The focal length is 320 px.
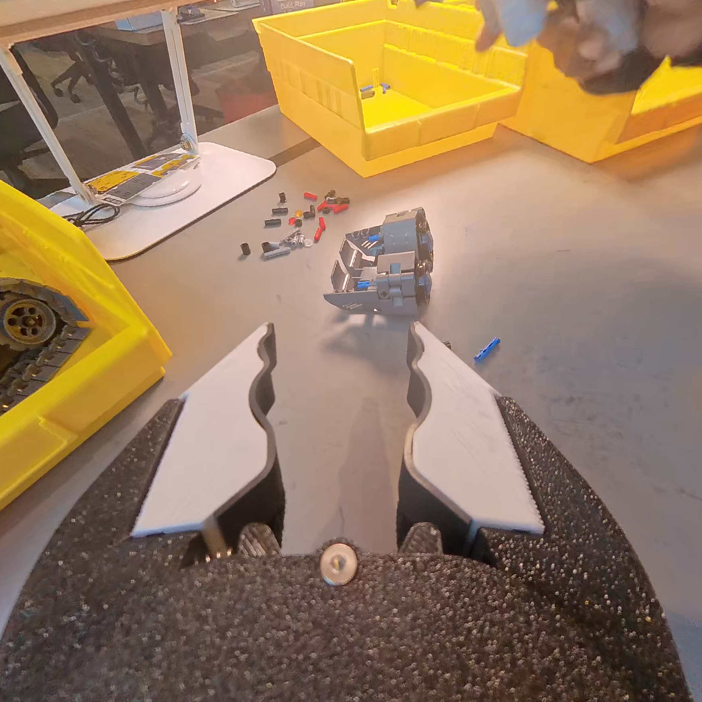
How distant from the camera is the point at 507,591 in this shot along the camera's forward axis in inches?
1.90

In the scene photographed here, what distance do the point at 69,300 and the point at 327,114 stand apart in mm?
318

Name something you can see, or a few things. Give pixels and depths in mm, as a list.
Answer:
- tracked model [12,328]: 208 mm
- grey table [588,349]: 214 mm
- grey brick-built block [381,275]: 209 mm
- small blue pin [487,349]: 213 mm

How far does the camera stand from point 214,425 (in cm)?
8.2

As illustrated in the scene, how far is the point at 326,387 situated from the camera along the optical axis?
207 mm

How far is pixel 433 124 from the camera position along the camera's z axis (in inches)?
13.54

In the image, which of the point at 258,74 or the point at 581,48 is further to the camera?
the point at 258,74

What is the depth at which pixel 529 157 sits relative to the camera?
382mm

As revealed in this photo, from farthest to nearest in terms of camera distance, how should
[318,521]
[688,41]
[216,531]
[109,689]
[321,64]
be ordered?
[321,64], [688,41], [318,521], [216,531], [109,689]

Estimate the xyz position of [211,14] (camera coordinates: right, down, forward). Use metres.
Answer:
(-0.554, -1.331, 1.316)

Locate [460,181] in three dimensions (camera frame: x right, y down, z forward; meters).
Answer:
(0.118, -0.183, 0.357)

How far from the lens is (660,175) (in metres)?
0.338

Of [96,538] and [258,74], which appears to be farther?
[258,74]

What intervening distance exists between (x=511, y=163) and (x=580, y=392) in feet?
0.986

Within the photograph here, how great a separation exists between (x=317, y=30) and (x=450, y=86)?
21.1 centimetres

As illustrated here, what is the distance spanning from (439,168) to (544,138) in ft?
0.447

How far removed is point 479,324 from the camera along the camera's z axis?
9.16 inches

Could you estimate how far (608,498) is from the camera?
0.159m
